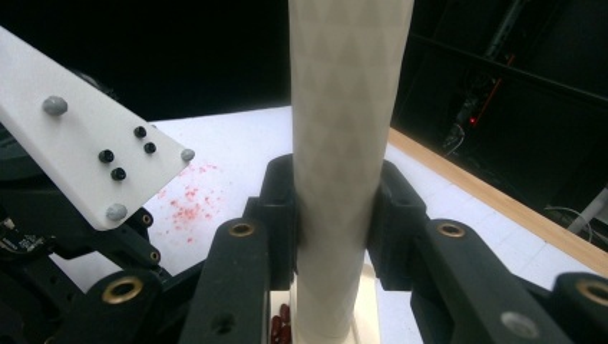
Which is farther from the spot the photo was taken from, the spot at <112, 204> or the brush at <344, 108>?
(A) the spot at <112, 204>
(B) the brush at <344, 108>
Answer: (A)
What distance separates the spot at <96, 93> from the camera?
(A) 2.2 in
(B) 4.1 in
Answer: (B)
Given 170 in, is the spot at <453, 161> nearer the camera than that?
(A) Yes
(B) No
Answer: (A)
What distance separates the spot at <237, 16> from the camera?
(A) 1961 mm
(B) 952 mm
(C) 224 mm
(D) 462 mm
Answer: (B)
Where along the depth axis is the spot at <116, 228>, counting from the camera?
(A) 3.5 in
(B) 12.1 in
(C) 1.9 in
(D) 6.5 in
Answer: (D)
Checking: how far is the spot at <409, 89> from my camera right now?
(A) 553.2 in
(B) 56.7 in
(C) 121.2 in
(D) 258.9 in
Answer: (B)
